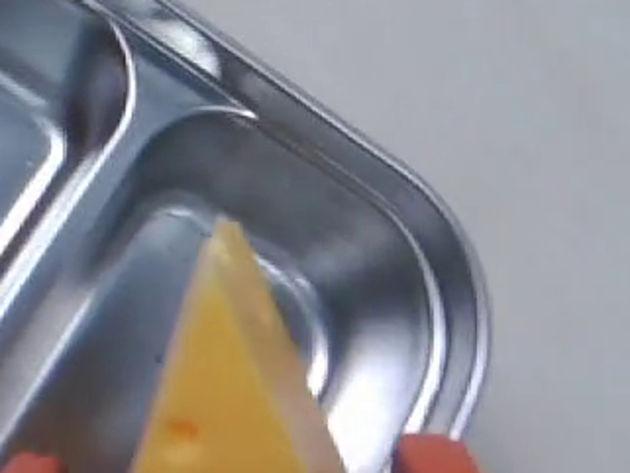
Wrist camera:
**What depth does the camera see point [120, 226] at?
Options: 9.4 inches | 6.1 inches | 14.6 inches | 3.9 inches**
9.4 inches

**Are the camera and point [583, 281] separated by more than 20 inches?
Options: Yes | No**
No

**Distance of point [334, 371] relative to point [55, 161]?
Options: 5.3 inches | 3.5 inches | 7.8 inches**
3.5 inches

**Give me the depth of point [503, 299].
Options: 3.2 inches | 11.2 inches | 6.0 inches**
11.2 inches

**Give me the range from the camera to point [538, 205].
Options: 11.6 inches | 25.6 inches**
11.6 inches

